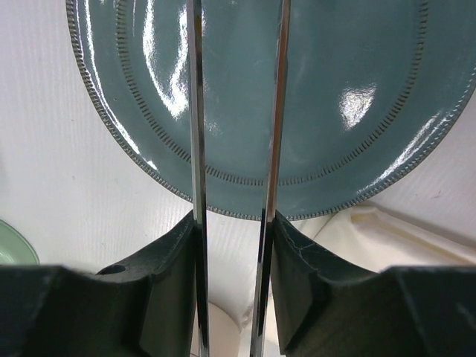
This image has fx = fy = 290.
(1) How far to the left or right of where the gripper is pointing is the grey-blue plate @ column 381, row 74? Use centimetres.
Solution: My estimate is 8.0cm to the right.
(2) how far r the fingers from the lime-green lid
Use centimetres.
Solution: 30.2cm in a straight line.
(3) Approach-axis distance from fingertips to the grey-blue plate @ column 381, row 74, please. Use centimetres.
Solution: About 6.2cm.
